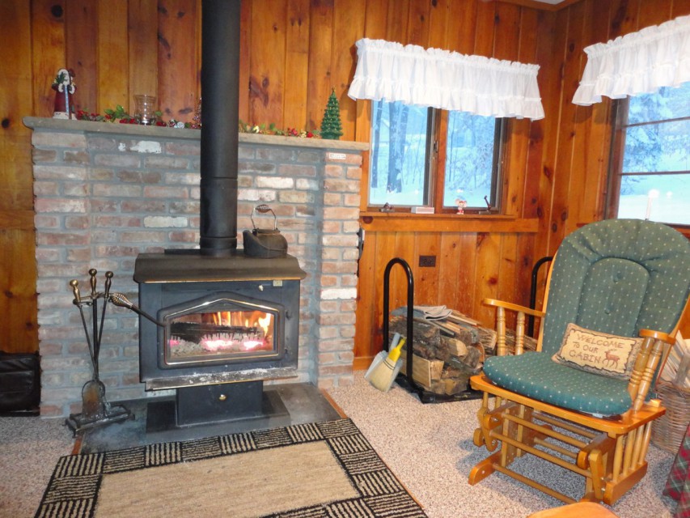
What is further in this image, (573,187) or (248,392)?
(573,187)

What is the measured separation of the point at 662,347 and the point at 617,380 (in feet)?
0.69

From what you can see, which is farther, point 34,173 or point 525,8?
point 525,8

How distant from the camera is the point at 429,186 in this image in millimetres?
3508

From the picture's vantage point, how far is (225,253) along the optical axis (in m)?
2.48

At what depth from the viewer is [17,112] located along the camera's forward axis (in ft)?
8.68

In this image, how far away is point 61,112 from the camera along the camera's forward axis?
95.8 inches

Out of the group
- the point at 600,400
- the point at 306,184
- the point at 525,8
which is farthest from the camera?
the point at 525,8

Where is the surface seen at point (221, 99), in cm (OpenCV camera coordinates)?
(-57, -74, 238)

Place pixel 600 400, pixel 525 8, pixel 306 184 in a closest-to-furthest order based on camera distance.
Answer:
pixel 600 400
pixel 306 184
pixel 525 8

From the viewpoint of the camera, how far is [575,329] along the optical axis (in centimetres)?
231

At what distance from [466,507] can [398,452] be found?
0.44 metres

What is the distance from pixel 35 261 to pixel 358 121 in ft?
6.55

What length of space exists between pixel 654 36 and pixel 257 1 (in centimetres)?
224

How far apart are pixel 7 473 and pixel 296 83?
2.40 metres

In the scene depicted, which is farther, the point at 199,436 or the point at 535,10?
the point at 535,10

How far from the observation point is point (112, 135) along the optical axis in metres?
2.55

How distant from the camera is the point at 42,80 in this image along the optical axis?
264 centimetres

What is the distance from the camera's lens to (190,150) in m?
2.69

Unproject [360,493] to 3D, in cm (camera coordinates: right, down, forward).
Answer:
(6, 91, 200)

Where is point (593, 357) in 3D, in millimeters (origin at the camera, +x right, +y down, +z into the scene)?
(1039, 411, 2156)

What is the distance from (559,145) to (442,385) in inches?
77.3

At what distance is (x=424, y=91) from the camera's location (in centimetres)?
323
